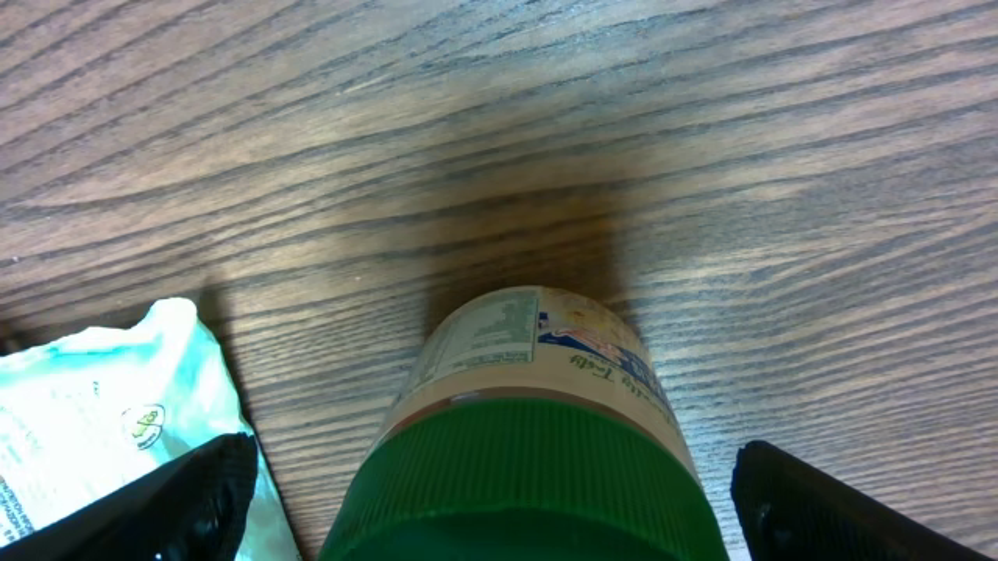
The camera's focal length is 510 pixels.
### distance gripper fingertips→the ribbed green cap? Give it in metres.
around 0.028 m

